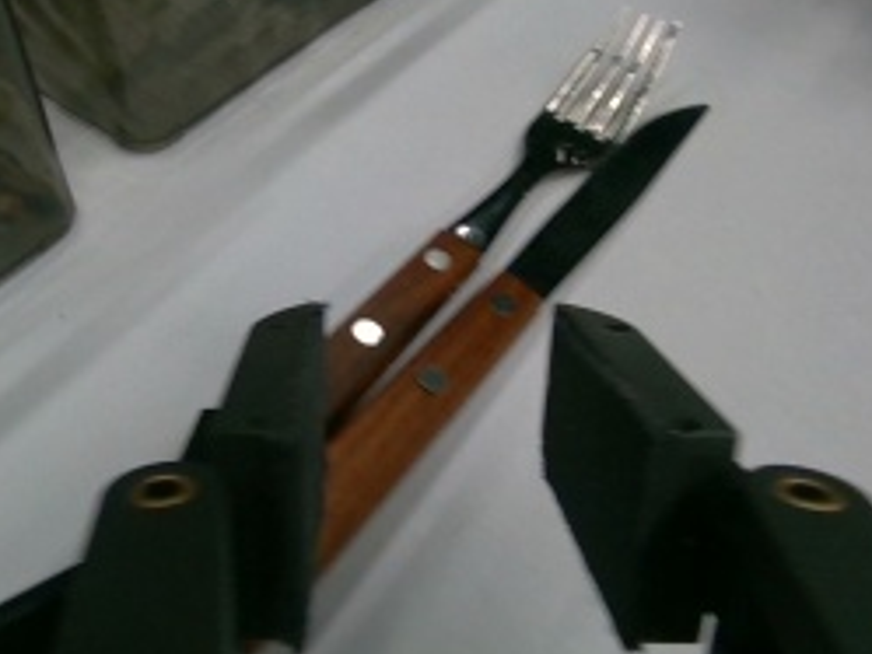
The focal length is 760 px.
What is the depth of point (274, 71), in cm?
22.9
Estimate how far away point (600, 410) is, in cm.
8.3
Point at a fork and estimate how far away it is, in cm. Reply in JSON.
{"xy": [597, 103], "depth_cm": 22.7}
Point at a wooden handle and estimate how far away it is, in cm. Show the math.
Position in the image: (390, 431)
Endpoints: (383, 392), (437, 437)
Apparent span = sqrt((437 - 383)**2 + (437 - 392)**2) = 70 px
True span ~ 1.4 cm
Depth = focal length * true span / apparent span = 760 * 1.4 / 70 = 15.2 cm
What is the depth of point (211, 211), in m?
0.194
